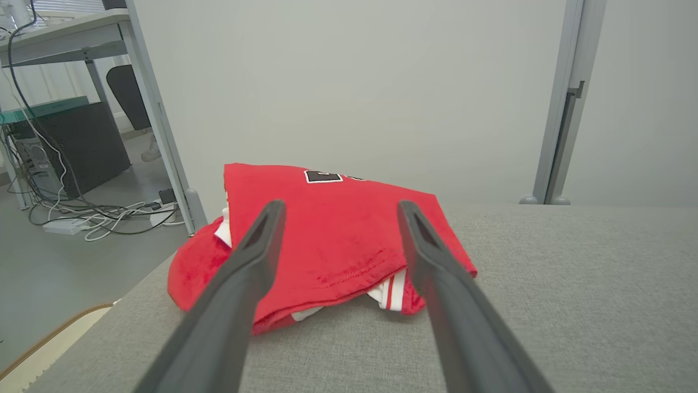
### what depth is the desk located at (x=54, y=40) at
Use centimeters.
Looks like 93 centimetres.

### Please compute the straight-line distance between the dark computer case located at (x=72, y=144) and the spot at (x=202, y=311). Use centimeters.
Roughly 199 centimetres.

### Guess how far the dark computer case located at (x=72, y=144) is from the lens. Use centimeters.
The camera is 145 centimetres from the dark computer case located at (x=72, y=144).

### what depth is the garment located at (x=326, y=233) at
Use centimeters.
It's 28 centimetres away.

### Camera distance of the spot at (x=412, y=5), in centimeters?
I'd estimate 56 centimetres.

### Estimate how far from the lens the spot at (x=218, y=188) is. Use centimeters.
The spot at (x=218, y=188) sits about 87 centimetres away.

